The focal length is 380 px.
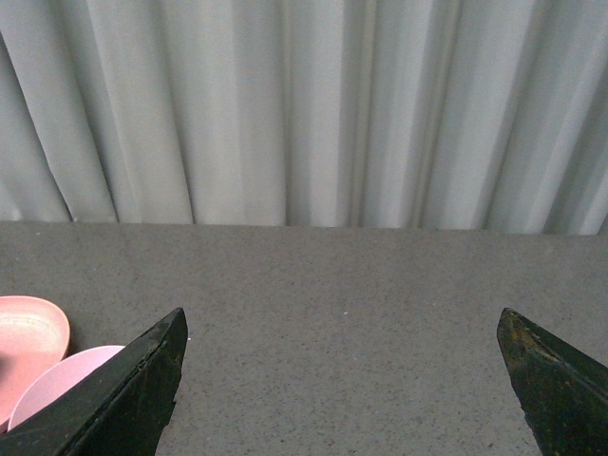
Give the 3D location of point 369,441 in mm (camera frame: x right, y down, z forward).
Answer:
(61, 197, 354)

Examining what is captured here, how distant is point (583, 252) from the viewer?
24.68 inches

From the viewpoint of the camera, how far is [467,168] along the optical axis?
2.126ft

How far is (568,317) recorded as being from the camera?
19.53 inches

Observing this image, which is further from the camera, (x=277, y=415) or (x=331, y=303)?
(x=331, y=303)

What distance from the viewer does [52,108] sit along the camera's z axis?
56.4 cm

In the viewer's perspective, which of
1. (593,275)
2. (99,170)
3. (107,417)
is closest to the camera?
(107,417)

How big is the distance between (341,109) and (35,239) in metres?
0.56

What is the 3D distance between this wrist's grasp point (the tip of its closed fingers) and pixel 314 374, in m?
0.34

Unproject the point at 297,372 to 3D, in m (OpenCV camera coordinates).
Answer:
(-0.007, 0.155, 0.417)

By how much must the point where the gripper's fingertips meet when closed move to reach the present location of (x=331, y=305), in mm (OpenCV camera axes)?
(28, 75, 408)

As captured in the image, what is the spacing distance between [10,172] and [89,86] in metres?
0.22

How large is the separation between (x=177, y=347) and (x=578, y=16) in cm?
68.4

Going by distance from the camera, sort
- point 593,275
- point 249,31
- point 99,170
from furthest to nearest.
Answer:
point 99,170 > point 593,275 > point 249,31

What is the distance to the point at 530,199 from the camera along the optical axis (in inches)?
26.30

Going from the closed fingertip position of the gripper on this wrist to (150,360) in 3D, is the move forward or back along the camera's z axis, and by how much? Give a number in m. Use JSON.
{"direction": "back", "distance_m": 0.022}

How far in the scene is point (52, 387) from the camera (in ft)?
1.18

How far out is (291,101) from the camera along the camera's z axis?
0.60 meters

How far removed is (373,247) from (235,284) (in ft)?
0.78

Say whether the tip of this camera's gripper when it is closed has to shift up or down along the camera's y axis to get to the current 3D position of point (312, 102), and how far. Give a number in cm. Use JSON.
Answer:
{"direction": "up", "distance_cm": 22.6}

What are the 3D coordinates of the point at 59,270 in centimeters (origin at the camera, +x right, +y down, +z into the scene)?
(-37.8, 5.8, 57.8)

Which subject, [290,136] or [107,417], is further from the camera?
[290,136]

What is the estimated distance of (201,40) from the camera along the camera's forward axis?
53.3 centimetres

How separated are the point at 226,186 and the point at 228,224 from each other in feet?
0.25

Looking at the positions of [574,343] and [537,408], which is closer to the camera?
[537,408]

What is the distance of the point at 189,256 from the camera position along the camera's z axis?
0.60 metres

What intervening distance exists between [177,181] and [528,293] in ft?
1.89
